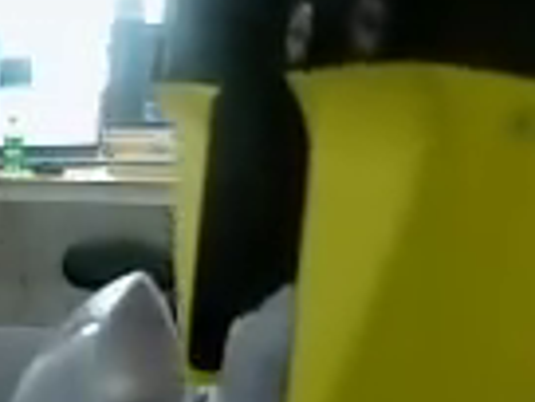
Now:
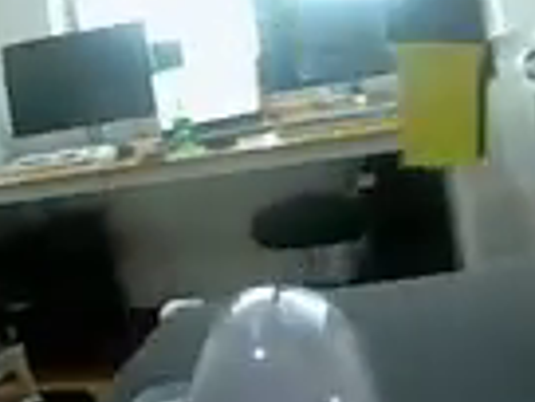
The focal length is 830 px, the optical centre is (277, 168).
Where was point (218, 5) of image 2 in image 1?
[74, 31]
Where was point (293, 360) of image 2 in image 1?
moved
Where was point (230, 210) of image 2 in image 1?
[46, 240]
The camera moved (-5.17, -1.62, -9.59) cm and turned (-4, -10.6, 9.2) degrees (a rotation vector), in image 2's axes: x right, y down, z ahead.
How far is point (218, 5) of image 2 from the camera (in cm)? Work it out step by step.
Match in image 1: (74, 31)
Lens distortion: too large to triangulate
Depth: about 298.1 cm
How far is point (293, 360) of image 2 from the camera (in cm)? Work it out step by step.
Match in image 1: it moved, so can't triangulate
Depth: about 10.1 cm
